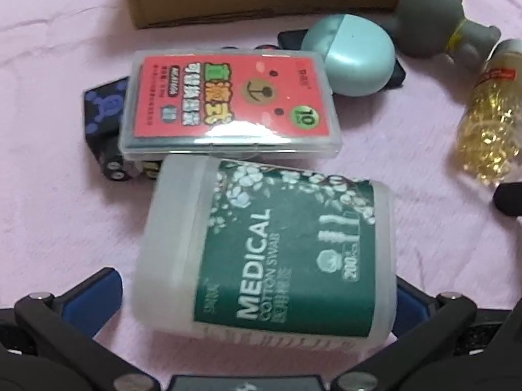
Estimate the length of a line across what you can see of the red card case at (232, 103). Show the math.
Real size ~ 8.6 cm
Opposite edges: (124, 108), (331, 100)
Apparent size = sqrt((331 - 124)**2 + (108 - 100)**2) = 207 px
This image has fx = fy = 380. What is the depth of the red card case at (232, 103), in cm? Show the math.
Depth = focal length * real size / apparent size = 380 * 8.6 / 207 = 15.8 cm
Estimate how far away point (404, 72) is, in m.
0.21
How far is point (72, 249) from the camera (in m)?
0.16
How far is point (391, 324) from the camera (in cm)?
10.9
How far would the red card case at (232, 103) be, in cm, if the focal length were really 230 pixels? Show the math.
Depth = focal length * real size / apparent size = 230 * 8.6 / 207 = 9.6 cm
